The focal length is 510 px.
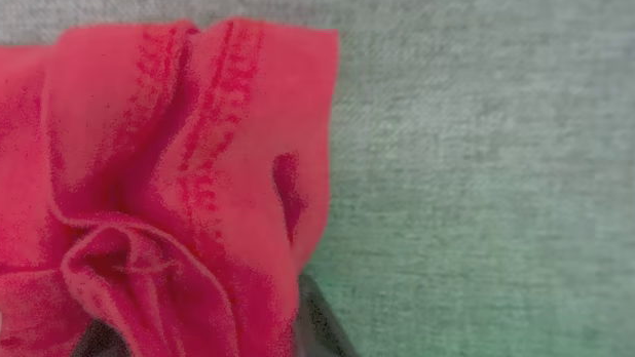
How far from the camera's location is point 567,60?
0.092 m

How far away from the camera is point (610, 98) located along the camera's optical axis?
0.304 ft

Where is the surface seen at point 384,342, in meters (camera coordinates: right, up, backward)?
(0.011, -0.028, -0.091)

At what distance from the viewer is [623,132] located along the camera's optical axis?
0.093 metres

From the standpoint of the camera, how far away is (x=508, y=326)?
0.303 ft

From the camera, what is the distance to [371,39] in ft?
0.296

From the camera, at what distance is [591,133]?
92 mm

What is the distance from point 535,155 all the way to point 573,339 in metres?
0.031

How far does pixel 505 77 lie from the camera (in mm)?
92

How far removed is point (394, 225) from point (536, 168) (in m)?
0.024

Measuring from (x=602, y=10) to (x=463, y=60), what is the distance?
0.074 ft

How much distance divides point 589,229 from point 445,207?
0.023m

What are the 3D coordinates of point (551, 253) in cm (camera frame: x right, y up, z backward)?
(3.7, -1.2, -9.2)

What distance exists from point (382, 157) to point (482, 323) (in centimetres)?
3.3

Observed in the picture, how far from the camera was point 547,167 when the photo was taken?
3.62 inches

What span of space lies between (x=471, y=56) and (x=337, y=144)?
26mm

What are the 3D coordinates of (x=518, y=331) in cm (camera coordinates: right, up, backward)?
(3.3, -2.6, -9.2)

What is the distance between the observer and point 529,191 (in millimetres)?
92
